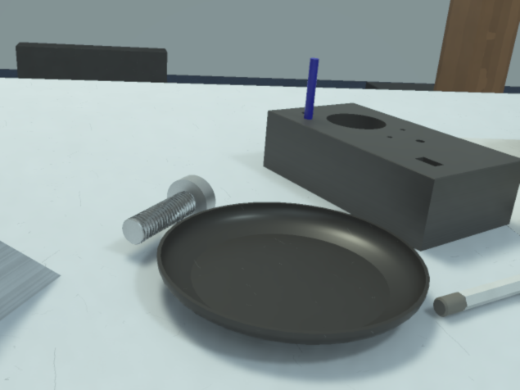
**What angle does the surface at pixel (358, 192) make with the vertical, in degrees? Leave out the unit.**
0

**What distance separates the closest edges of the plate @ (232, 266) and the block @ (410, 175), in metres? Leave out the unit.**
0.026

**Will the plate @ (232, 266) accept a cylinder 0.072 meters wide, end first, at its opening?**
Yes.

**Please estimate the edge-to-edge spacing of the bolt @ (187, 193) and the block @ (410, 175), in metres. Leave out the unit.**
0.095

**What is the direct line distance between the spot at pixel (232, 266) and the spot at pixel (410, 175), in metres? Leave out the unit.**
0.126

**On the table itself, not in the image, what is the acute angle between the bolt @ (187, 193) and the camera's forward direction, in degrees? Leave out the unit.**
25

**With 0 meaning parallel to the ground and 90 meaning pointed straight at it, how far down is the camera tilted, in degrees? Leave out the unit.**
22

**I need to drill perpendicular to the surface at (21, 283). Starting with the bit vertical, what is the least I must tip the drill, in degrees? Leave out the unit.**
90

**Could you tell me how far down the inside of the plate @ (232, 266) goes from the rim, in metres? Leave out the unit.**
0.014

